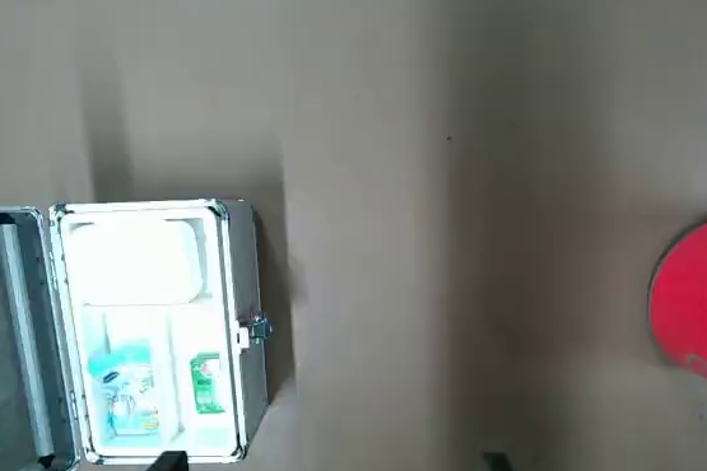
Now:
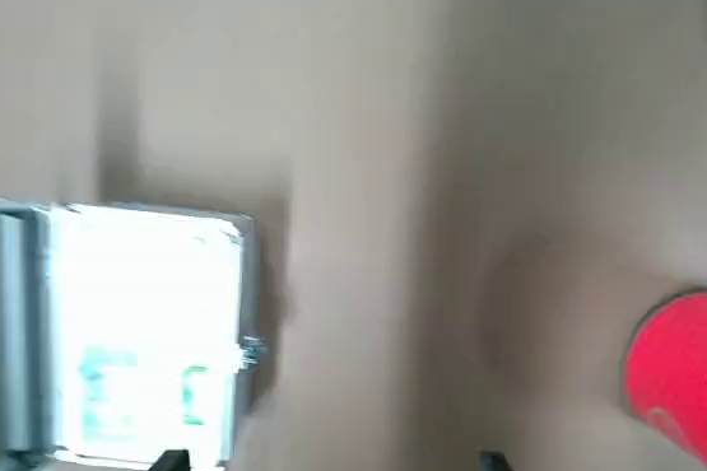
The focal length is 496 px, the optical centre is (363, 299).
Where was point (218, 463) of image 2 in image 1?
[235, 450]
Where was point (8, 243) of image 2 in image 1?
[9, 248]
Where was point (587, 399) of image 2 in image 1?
[618, 347]
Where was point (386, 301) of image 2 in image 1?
[393, 269]
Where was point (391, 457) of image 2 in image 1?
[420, 431]
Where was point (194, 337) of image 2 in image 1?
[200, 324]
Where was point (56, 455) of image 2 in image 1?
[81, 456]
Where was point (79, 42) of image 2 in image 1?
[59, 51]
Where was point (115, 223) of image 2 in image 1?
[108, 218]
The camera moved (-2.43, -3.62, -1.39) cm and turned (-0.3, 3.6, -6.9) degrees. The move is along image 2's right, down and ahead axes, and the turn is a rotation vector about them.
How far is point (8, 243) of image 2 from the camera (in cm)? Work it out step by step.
In image 1: (9, 248)
Lens distortion: small
Without the rotation = (9, 248) rotated by (0.3, -3.6, 6.9) degrees = (-31, 197)
Disparity in y = 197 - 243 = -46 px
Pixels from centre = 197 - 299 = -102 px
Depth = (focal length × move down - pixels from centre × move ahead) / disparity = (496 × (-3.62) - (-102) × (-1.39)) / (-46) = (-1795.52 - 141.78) / (-46) = -1937.3 / (-46) = 42.1 cm
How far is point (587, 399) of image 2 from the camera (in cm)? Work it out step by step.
In image 1: (618, 347)
Lens distortion: small
Without the rotation = (618, 347) rotated by (0.3, -3.6, 6.9) degrees = (573, 371)
Disparity in y = 371 - 399 = -28 px
Pixels from centre = 371 - 299 = 72 px
Depth = (focal length × move down - pixels from centre × move ahead) / disparity = (496 × (-3.62) - 72 × (-1.39)) / (-28) = (-1795.52 - (-100.08)) / (-28) = -1695.44 / (-28) = 60.6 cm
